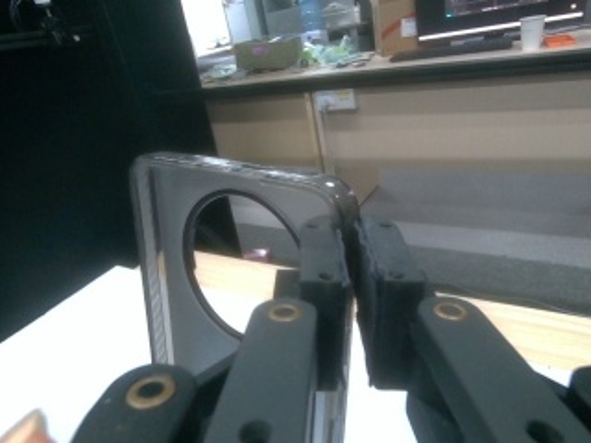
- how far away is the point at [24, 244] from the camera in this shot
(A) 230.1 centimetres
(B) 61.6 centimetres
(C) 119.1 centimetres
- C
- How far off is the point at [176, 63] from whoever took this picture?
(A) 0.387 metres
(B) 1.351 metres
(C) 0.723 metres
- B
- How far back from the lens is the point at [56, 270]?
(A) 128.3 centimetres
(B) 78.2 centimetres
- A
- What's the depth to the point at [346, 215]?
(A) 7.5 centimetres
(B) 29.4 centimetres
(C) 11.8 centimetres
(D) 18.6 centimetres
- C
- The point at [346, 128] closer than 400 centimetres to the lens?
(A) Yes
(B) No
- A
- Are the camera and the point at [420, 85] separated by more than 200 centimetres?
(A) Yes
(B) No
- B
